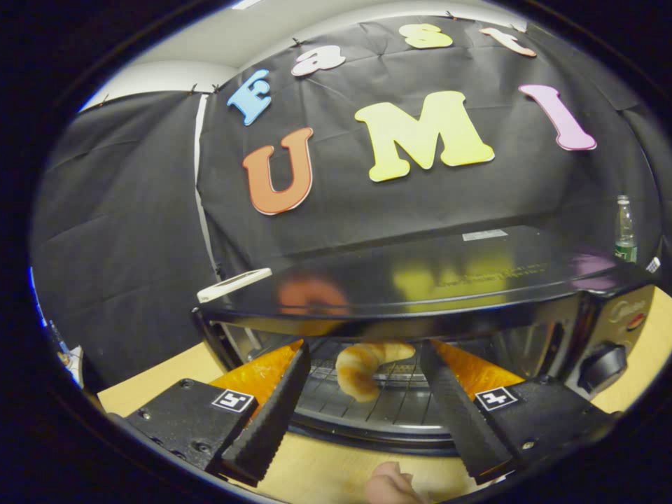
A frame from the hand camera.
Question: Please give distance of the spot at <332, 185> from the spot at <446, 208>. Measure in cm.
Answer: 32.1 centimetres

Question: Quick check: how far is the spot at <538, 302> from the spot at <304, 153> in cm?
Answer: 71.6 centimetres

Question: What's farther from the viewpoint: the spot at <195, 180> or the spot at <431, 222>?
Answer: The spot at <195, 180>

Question: What's the range from the camera to the spot at <265, 240> in cm?
Answer: 74.4 centimetres

